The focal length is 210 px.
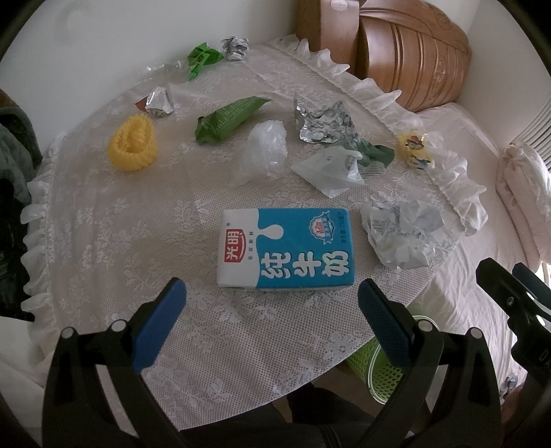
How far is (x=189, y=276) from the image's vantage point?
190 mm

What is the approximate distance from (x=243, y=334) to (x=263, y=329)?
1.9cm

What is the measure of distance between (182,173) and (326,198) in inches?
6.72

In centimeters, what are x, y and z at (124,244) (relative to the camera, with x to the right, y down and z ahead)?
(-17.1, 2.3, 20.1)

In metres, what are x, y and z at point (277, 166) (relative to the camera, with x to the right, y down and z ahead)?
(0.005, -0.055, 0.196)

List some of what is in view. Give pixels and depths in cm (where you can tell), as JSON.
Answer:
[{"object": "yellow wrapper", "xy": [415, 150], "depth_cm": 22.0}, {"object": "yellow foam net", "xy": [133, 143]}, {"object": "foil ball", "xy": [236, 47], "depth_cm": 32.0}, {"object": "green wrapper", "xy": [227, 119], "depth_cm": 23.6}, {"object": "green scrap", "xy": [203, 59], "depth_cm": 30.3}, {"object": "clear plastic bag", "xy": [263, 152]}]

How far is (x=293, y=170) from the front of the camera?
0.23 meters

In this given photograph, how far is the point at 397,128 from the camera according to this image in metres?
0.26

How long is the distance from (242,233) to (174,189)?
122 mm

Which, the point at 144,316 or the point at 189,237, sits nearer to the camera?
the point at 144,316

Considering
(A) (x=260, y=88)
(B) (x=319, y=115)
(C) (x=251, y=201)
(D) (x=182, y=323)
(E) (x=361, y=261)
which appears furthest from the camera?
(A) (x=260, y=88)

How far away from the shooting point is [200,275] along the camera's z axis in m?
0.19

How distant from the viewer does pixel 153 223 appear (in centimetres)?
21.1

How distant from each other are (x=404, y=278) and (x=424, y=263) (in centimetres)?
6.3

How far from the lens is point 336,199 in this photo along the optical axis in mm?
221

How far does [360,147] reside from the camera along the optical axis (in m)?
0.20

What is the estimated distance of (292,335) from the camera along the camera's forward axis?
0.558 feet

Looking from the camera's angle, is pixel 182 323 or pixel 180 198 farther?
pixel 180 198
